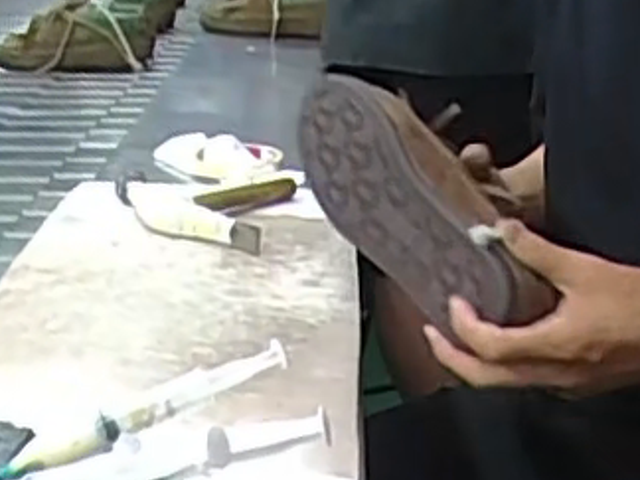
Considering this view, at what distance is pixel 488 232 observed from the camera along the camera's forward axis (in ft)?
2.251

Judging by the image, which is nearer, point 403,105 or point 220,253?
point 403,105

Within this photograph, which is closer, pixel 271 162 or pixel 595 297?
pixel 595 297

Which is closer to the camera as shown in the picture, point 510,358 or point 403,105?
point 510,358

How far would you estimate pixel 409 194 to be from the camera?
75.6 cm

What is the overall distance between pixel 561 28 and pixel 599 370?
0.291 meters

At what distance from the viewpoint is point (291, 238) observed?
0.917 metres

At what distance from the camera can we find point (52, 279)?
82.0 cm

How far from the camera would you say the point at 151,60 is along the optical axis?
192.5 centimetres

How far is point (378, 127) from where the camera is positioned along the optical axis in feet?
2.551

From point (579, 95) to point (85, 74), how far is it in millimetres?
1124

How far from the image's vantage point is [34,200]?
118.5cm

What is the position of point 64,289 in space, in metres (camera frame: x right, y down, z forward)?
(-0.181, 0.035, 0.803)

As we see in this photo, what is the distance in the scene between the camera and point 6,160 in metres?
1.330

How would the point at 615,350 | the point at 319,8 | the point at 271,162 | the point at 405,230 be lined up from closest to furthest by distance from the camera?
the point at 615,350 < the point at 405,230 < the point at 271,162 < the point at 319,8

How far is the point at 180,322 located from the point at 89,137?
2.447ft

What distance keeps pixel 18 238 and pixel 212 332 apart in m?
0.402

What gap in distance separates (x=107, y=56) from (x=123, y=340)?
121.3cm

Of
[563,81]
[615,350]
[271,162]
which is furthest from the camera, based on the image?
[271,162]

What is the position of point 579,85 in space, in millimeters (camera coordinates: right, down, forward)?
(195, -116, 859)

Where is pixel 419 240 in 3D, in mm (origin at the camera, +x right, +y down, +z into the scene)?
(63, 0, 728)

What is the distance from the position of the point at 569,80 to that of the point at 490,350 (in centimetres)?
27.7

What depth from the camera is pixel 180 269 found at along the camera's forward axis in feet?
2.784
